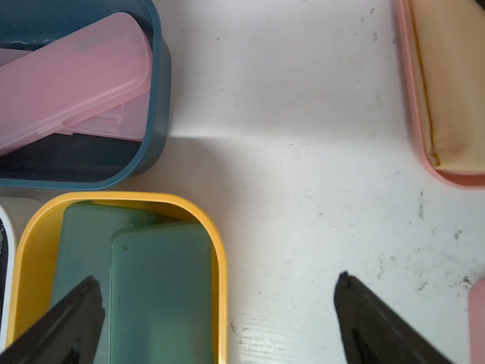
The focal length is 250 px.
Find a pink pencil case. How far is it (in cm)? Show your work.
Location: (74, 79)
Endpoints: (29, 53), (63, 129)
Size in the image = √((63 − 29)² + (129 − 53)²) = 83 px
Actual size ≈ 8.0 cm
Distance from the camera = focal length × actual size / size in the image = 250 × 8.0 / 83 = 24.1 cm
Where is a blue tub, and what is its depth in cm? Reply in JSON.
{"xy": [13, 16], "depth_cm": 27.0}
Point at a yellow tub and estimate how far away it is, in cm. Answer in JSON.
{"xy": [36, 257], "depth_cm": 20.2}
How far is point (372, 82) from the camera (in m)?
0.24
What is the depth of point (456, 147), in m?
0.20
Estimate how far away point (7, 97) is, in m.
0.25
